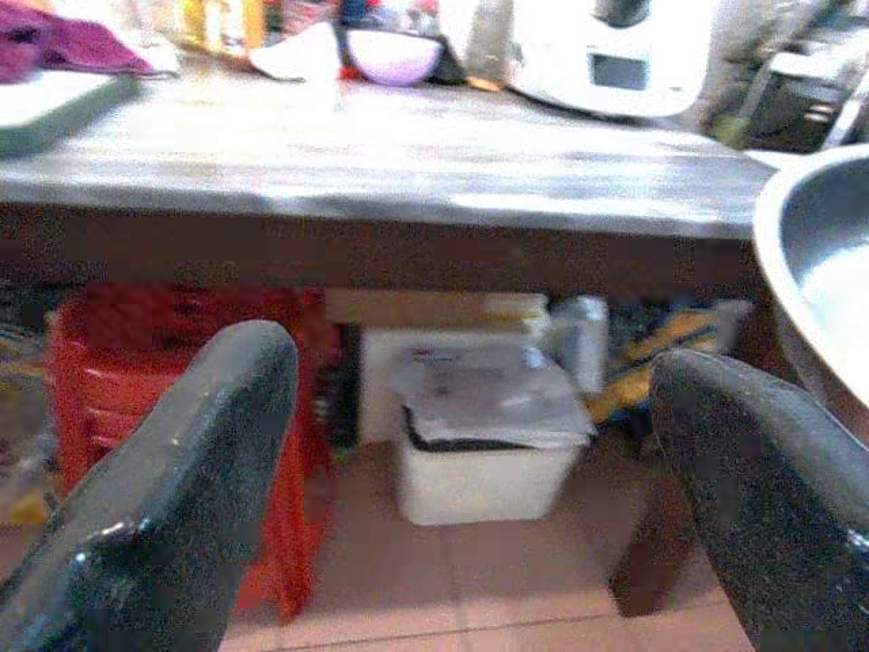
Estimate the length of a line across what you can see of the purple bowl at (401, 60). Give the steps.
True span ~ 13.3 cm
Endpoints: (351, 53), (437, 65)
Apparent span = sqrt((437 - 351)**2 + (65 - 53)**2) = 87 px
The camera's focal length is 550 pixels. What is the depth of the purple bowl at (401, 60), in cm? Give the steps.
Distance from the camera = focal length * true span / apparent span = 550 * 13.3 / 87 = 84.1 cm
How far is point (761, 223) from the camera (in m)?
0.147
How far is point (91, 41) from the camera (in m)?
0.575
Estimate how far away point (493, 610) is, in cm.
92.1
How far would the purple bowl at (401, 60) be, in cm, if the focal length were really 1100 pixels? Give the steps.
Distance from the camera = focal length * true span / apparent span = 1100 * 13.3 / 87 = 168.2 cm
